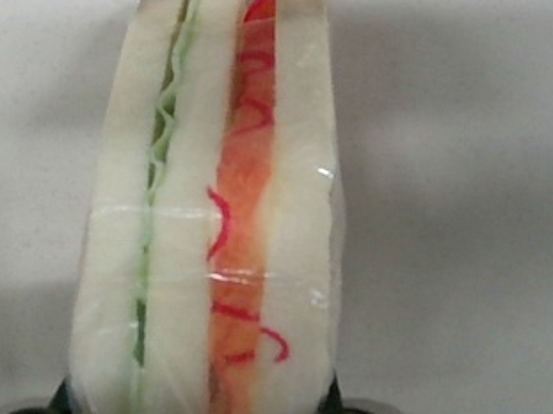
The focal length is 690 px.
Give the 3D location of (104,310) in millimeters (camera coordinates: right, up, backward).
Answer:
(-30, -18, -121)

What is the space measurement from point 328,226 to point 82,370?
0.049 metres

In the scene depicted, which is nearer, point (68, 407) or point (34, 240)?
point (68, 407)

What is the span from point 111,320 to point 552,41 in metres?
0.134

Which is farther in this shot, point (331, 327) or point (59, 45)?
point (59, 45)

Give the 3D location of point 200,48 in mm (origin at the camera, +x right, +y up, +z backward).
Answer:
(-17, 35, -151)

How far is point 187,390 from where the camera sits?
0.373ft

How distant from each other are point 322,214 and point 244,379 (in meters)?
0.033

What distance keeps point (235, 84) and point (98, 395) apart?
0.218ft

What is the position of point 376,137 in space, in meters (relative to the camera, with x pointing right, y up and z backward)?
(0.027, 0.019, -0.189)

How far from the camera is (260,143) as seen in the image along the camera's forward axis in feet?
0.438

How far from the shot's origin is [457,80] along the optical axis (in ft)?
0.603

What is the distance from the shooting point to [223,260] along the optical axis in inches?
4.79

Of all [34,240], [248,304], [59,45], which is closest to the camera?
[248,304]

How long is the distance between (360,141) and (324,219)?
0.219 feet

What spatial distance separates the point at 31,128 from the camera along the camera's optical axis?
0.184 meters

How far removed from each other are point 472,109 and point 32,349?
0.146m

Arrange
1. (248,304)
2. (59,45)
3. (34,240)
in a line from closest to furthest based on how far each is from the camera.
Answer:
(248,304), (59,45), (34,240)

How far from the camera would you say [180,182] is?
0.129 metres

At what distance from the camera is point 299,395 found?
115 mm

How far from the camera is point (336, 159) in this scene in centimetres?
13.3

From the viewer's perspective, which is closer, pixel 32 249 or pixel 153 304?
pixel 153 304

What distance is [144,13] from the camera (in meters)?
0.164
